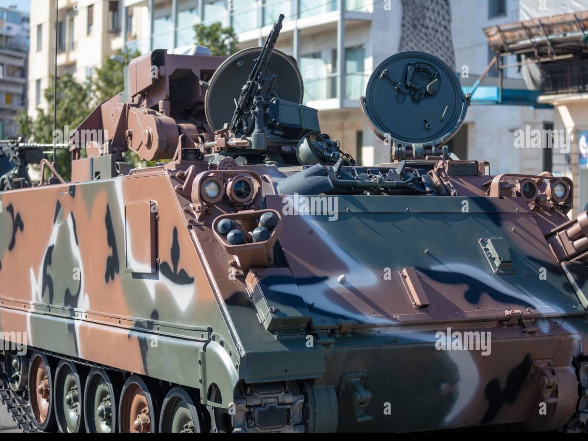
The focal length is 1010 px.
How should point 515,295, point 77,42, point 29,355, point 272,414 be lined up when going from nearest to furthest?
point 272,414, point 515,295, point 29,355, point 77,42

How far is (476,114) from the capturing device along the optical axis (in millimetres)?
29982

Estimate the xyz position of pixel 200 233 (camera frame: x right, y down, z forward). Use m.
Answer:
(-0.64, 0.09, 6.98)

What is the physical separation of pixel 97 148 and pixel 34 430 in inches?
124

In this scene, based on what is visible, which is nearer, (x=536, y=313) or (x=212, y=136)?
(x=536, y=313)

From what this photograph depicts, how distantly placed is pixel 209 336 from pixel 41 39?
41342 mm

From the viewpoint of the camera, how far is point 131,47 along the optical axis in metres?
36.8

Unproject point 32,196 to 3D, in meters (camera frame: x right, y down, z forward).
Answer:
(-2.61, -0.24, 10.15)

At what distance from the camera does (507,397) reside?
7.42 m

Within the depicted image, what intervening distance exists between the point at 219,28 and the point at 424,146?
63.5 feet

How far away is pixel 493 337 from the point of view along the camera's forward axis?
7118 millimetres

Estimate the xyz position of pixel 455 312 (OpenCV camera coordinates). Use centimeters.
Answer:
(114, 65, 710)

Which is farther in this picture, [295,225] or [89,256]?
[89,256]

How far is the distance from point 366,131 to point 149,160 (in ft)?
60.9

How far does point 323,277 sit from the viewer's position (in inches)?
275

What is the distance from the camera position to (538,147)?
28930mm

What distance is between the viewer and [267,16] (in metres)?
30.1

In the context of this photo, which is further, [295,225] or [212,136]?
[212,136]

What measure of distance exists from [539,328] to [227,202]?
2.41m

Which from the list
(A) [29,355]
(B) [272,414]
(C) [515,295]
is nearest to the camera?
(B) [272,414]

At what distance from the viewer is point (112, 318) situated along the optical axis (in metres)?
8.12

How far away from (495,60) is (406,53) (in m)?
17.5

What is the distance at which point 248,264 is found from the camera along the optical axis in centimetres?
676
